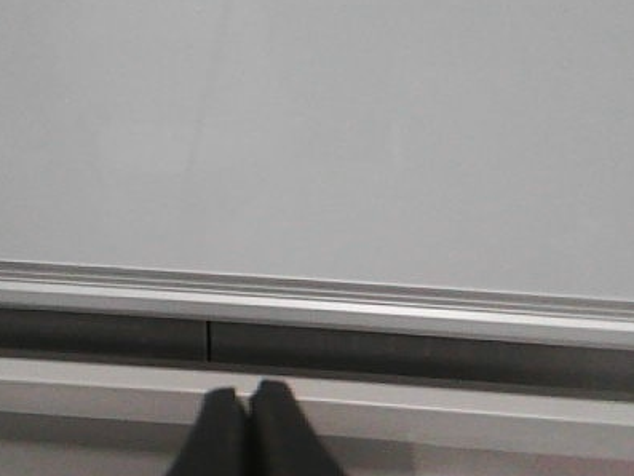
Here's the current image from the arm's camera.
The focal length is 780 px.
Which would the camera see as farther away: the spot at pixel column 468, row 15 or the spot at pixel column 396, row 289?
spot at pixel column 396, row 289
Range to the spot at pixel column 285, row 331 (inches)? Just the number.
12
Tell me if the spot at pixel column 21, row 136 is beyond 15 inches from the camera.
No
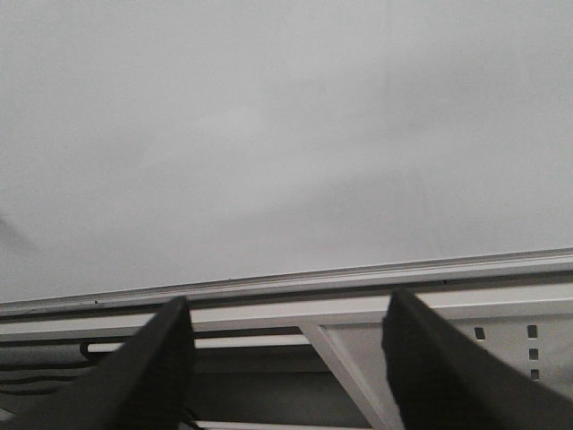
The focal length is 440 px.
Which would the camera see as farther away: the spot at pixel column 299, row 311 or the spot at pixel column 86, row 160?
spot at pixel column 299, row 311
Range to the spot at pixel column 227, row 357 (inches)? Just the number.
20
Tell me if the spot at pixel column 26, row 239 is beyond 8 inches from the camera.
Yes
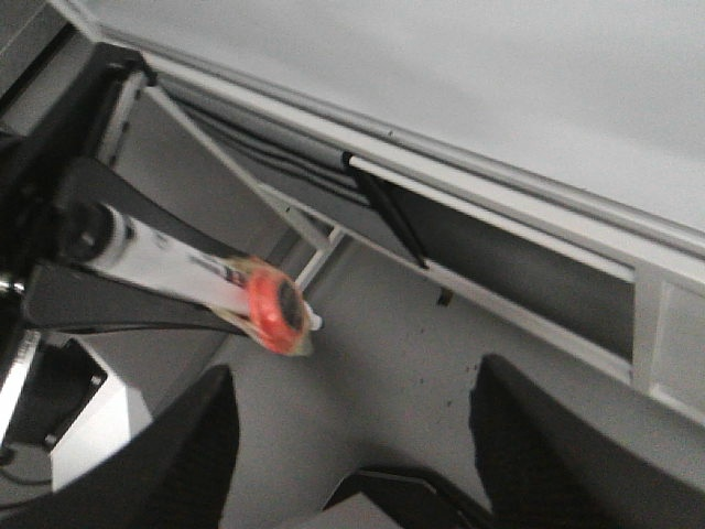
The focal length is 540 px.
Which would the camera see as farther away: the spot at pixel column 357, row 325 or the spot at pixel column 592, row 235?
spot at pixel column 357, row 325
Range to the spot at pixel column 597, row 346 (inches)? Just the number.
26
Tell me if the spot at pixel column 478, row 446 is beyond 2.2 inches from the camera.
Yes
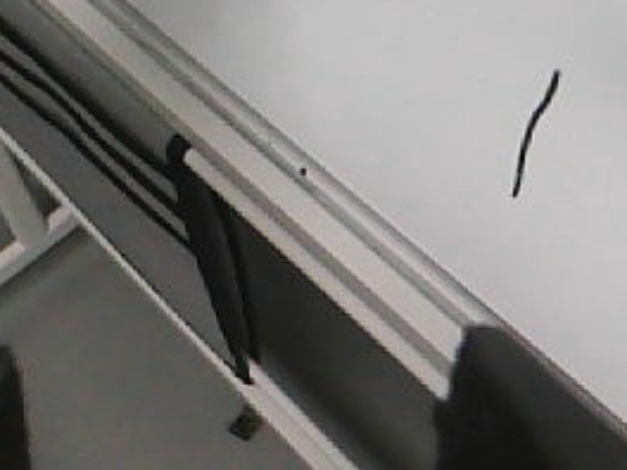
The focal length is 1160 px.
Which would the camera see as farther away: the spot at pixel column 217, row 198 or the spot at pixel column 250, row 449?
spot at pixel column 250, row 449
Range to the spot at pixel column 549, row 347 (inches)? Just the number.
15
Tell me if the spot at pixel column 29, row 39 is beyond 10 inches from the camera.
Yes
